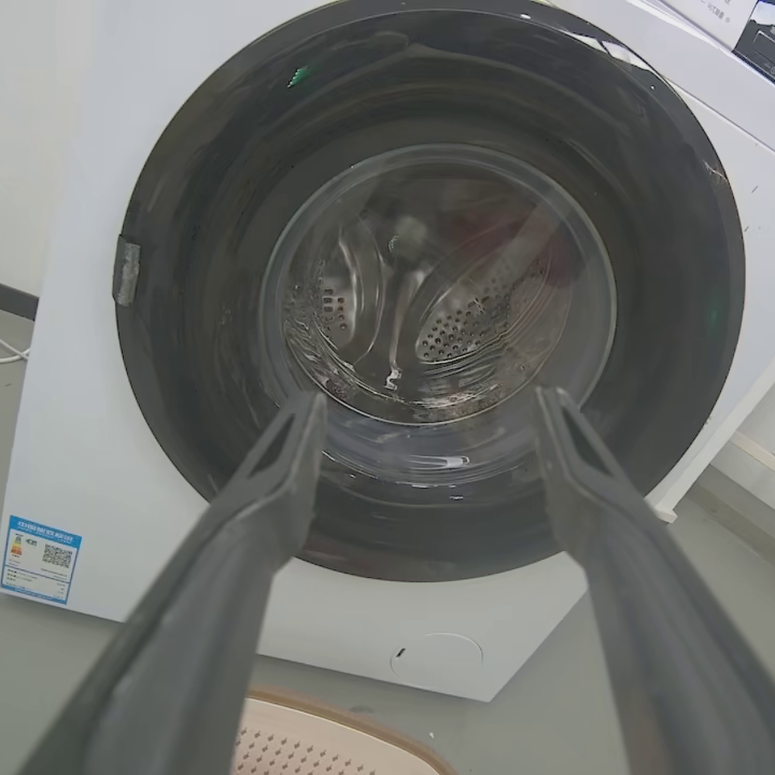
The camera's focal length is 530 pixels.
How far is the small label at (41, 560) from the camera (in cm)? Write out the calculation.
Actual size ~ 6.8 cm
Edges: (4, 551), (73, 568)
Size in the image = sqrt((73 - 4)**2 + (568 - 551)**2) = 71 px
Distance = focal length * actual size / size in the image = 530 * 6.8 / 71 = 50.8 cm
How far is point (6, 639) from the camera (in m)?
0.54
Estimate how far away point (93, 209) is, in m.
0.38
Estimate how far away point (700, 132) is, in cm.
36.3
